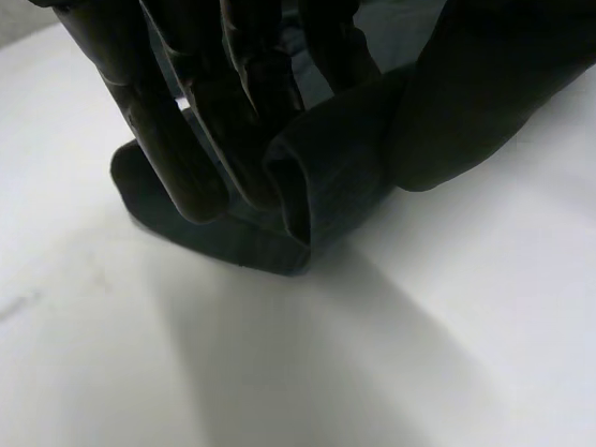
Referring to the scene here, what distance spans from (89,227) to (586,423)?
0.272 m

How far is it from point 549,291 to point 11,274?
0.956 feet

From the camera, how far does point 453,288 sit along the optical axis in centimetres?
18.6

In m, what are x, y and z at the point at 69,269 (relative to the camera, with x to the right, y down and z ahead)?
(-0.132, 0.027, 0.246)

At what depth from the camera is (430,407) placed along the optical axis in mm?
159

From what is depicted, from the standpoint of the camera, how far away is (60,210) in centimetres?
29.0

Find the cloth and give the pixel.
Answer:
[322, 184]

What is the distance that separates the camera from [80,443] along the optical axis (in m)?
0.176

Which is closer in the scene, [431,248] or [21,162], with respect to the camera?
[431,248]

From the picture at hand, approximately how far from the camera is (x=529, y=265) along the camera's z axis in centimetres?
18.6

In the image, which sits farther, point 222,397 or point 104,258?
point 104,258

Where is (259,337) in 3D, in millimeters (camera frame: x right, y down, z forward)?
(-17, 50, 188)

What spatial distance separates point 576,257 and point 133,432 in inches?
8.05

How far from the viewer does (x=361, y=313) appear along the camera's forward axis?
0.186 meters

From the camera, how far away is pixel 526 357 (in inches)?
6.48

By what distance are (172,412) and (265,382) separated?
40 mm

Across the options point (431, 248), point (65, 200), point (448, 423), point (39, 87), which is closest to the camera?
point (448, 423)

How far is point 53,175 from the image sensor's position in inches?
12.93
